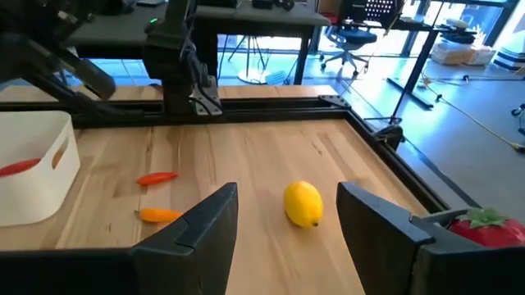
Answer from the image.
A gripper closing on the lemon needs an opening of about 1.9 inches.
The lemon lies at roughly 13.4 inches from the camera.
